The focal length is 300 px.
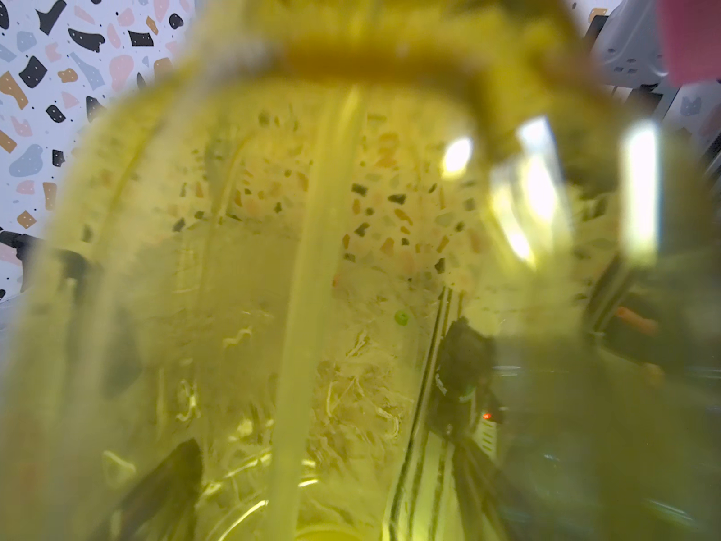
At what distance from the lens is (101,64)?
541mm

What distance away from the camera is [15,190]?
0.470 metres

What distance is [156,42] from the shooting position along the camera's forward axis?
0.625 meters

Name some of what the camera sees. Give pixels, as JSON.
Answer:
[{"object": "dip tube", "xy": [307, 304]}]

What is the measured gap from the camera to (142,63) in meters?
0.610

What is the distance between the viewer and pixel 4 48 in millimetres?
420

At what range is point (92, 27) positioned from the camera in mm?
513
